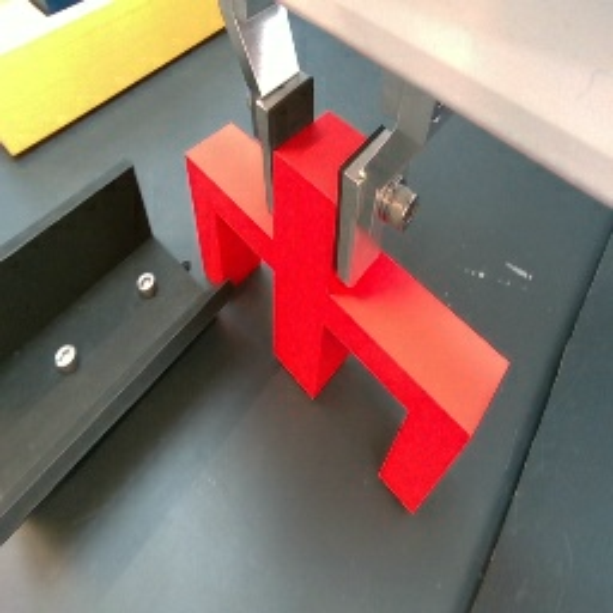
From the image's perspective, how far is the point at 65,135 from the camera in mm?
288

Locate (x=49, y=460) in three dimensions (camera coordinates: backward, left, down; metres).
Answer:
(-0.145, 0.098, 0.046)

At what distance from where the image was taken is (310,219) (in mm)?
133

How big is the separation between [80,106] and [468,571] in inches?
13.69

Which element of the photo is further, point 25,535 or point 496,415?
point 496,415

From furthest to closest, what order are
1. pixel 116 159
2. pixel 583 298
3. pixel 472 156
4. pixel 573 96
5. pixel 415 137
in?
pixel 472 156 → pixel 116 159 → pixel 583 298 → pixel 415 137 → pixel 573 96

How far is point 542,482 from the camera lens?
0.567 feet

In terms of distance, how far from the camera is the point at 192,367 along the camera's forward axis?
207mm

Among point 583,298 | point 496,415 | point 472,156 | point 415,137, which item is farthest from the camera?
point 472,156

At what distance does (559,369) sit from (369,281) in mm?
137

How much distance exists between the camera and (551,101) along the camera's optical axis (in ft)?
0.197

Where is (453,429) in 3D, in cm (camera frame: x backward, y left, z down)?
(-12.5, -5.2, 3.1)

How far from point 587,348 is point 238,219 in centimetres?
19.9

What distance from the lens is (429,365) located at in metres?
0.132

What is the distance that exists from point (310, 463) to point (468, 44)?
6.12 inches

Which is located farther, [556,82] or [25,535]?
[25,535]

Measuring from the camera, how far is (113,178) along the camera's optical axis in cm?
19.9

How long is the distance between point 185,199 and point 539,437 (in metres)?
0.241

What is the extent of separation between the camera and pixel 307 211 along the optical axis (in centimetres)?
13.3

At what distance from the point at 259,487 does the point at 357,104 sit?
0.259 m

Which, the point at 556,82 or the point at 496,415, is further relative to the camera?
the point at 496,415

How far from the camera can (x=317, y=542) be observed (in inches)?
6.73

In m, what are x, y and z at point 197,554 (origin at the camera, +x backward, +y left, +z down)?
(-0.166, 0.046, 0.083)
